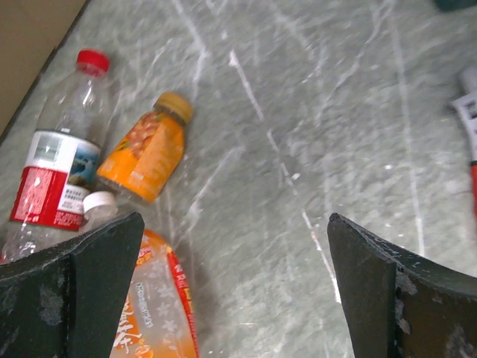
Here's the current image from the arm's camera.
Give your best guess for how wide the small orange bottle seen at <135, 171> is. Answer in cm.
5.8 cm.
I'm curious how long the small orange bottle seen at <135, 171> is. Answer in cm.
11.8 cm.
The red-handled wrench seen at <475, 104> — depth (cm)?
38.6 cm.
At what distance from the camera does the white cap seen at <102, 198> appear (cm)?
31.6 cm.
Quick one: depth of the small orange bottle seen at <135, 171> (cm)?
30.2 cm.
